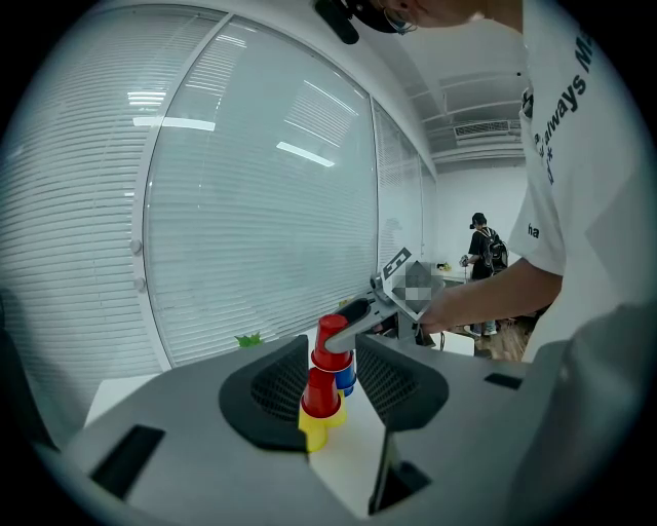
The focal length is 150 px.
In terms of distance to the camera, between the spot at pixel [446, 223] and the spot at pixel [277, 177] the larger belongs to the spot at pixel [446, 223].
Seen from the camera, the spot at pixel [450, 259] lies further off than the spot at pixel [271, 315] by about 176.6 centimetres.
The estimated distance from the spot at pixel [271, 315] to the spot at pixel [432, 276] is 53.3 centimetres.
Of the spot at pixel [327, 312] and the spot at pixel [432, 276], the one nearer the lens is the spot at pixel [432, 276].
